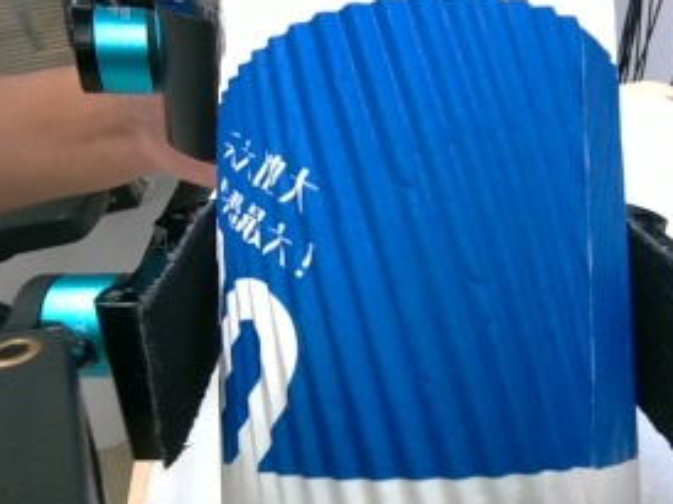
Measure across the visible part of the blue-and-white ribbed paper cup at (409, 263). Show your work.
True size ≈ 5.9 cm
Edge pixels: (222, 265), (627, 262)
Size in pixels = √((627 - 222)² + (265 - 262)²) = 405 px
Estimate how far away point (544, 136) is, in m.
0.071
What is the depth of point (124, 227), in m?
2.018
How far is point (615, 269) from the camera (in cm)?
7.6
